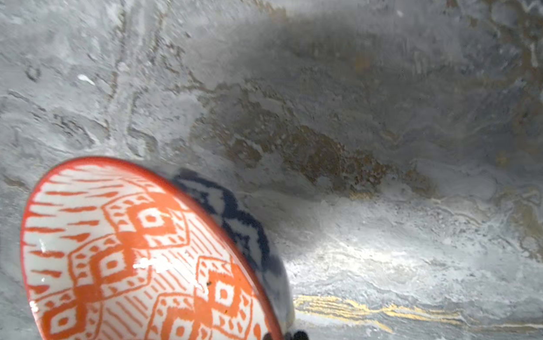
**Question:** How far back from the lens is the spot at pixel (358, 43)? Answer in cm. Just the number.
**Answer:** 15

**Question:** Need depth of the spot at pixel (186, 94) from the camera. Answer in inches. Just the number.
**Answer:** 8

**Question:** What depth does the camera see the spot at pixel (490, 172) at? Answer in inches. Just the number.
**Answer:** 6

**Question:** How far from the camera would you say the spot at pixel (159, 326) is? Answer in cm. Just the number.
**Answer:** 14

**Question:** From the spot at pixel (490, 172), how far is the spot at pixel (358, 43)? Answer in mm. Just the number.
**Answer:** 90

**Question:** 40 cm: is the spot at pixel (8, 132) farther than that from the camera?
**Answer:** no

